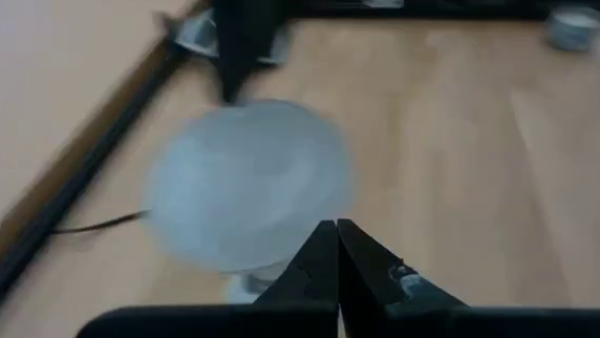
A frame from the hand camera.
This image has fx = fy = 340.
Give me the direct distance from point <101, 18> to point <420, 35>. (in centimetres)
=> Approximately 60.0 centimetres.
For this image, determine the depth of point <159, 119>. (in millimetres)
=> Somewhere near 452 millimetres.
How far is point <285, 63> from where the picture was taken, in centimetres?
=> It's roughly 50.9 centimetres from the lens.
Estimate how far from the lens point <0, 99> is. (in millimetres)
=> Estimated at 514 millimetres.
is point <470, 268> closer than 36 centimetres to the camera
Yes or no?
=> Yes.
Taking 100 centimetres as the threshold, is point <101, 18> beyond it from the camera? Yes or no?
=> No.
